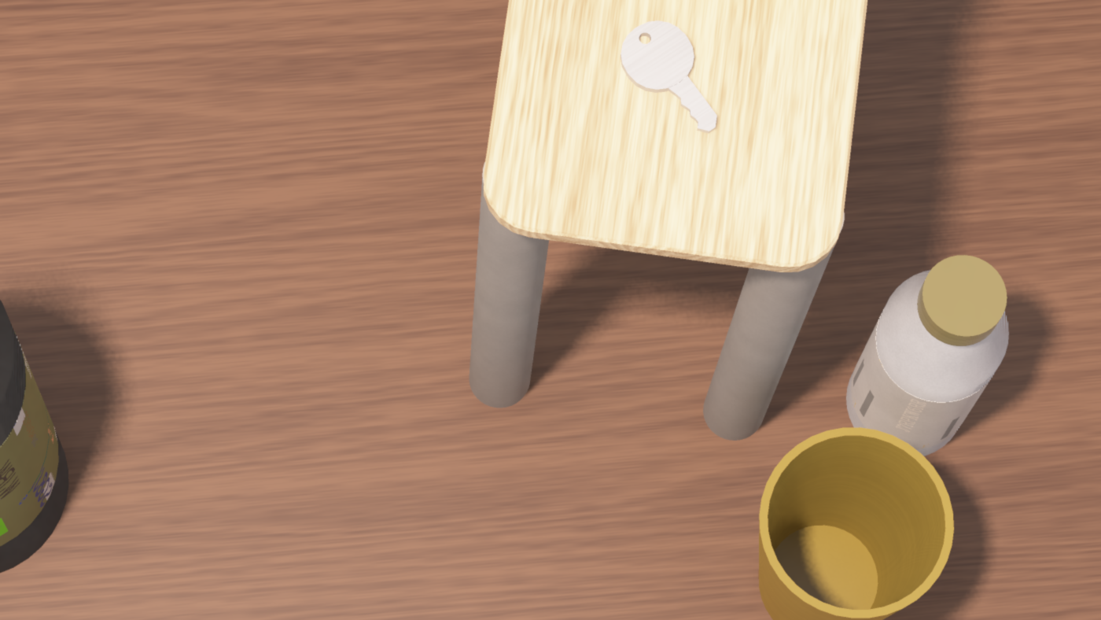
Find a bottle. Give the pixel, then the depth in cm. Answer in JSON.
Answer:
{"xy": [931, 353], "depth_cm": 118.4}

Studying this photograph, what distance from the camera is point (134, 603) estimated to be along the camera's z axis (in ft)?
4.160

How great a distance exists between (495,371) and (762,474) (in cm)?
12.1

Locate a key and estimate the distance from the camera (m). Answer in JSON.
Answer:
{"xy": [666, 68], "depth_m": 1.068}

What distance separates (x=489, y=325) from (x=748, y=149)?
163 mm

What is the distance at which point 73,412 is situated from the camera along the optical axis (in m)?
1.288

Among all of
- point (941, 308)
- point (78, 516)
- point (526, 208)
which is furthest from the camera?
point (78, 516)

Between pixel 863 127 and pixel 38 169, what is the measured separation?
33.2 centimetres

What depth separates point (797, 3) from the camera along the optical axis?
1.080 meters

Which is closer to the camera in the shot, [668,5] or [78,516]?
[668,5]

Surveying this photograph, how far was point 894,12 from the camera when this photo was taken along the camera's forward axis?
1350mm

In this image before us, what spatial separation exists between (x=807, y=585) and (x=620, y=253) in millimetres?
153

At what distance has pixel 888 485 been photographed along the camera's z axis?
4.012 ft

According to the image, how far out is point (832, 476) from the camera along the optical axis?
1230mm

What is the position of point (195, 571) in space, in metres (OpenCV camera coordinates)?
(-0.137, 0.101, 1.272)

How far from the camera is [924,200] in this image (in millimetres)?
1328

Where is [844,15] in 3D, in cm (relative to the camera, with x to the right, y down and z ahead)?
(9.6, -9.7, 107.9)

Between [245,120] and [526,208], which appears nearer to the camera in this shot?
[526,208]

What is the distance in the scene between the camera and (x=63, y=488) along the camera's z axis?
1.265 metres
